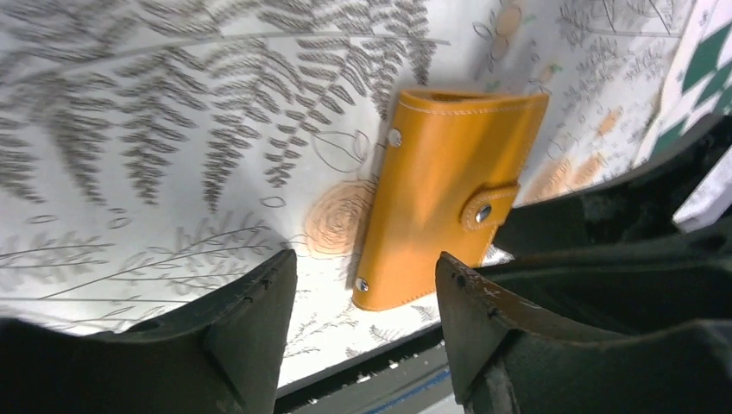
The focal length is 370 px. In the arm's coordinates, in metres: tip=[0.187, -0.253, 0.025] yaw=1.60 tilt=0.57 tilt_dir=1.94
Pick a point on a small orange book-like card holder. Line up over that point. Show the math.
Small orange book-like card holder: pixel (461, 134)
Where the gripper would land: (342, 233)
Offset right in the image ≈ 0.039 m
Offset up in the image ≈ 0.045 m
Image right, in the arm's axes = (cos(yaw), sin(yaw)) = (cos(1.60), sin(1.60)) = (-0.029, 1.000)
Image up, in the arm's axes = (-sin(yaw), cos(yaw)) = (-1.000, -0.029)
Move = offset right * image right + offset up * image up = 0.039 * (-0.029, 1.000) + 0.045 * (-1.000, -0.029) = (-0.046, 0.038) m
New position = tip + move = (0.187, -0.253) + (-0.046, 0.038) = (0.141, -0.215) m
Length of the move = sqrt((-0.046)^2 + 0.038^2) = 0.060 m
Lined up before the move (within 0.02 m)? 0.060 >= 0.02, so no
